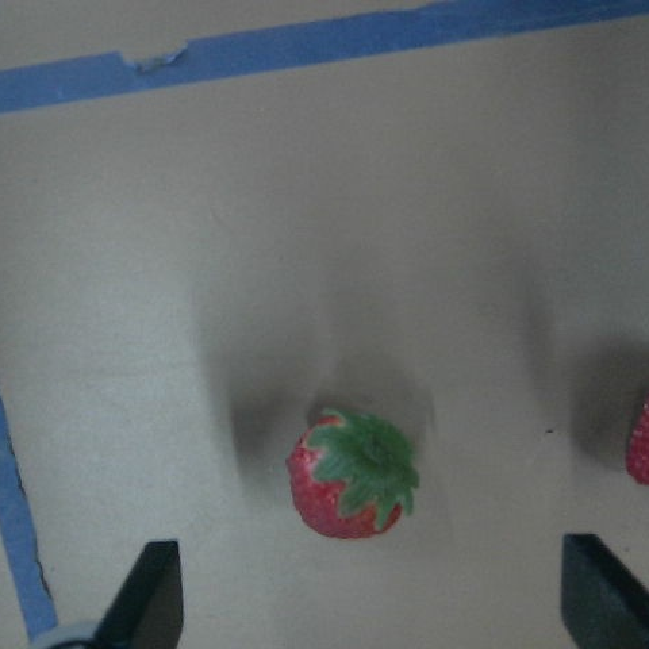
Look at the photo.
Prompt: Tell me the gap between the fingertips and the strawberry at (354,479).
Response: 24 millimetres

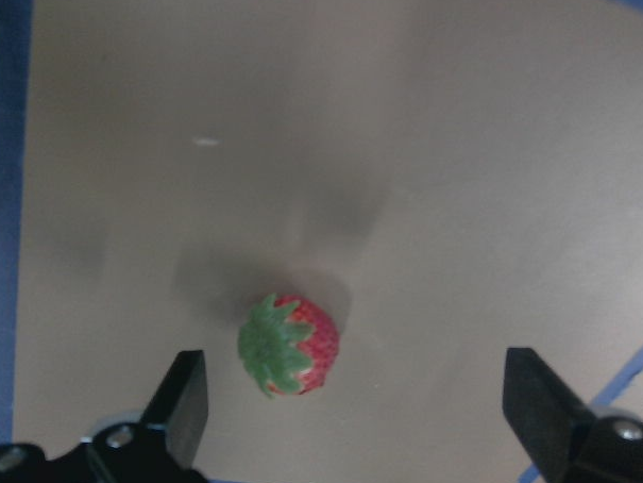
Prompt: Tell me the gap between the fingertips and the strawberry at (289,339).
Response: 24 millimetres

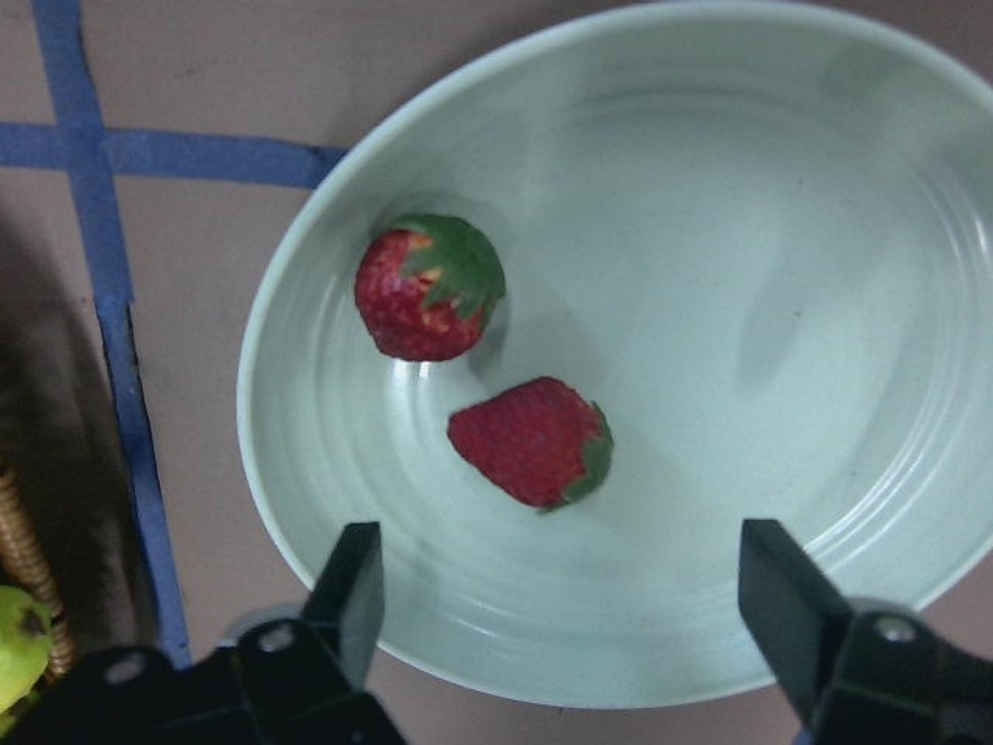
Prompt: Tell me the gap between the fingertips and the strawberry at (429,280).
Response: 65 millimetres

